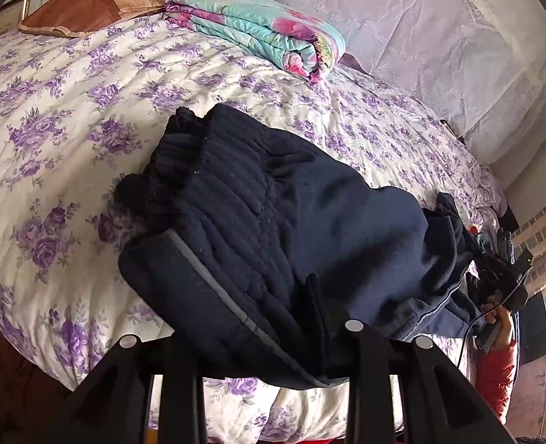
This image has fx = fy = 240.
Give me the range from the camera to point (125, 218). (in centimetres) That's 13.7 cm.
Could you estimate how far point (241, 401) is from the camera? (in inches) I'd estimate 4.6 in.
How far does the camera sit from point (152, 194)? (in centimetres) The camera is 11.3 cm from point (152, 194).
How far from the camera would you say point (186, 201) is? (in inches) Around 3.7 in.
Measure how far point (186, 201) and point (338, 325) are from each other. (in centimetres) They're about 8.0 cm apart.
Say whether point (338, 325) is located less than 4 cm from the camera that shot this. no
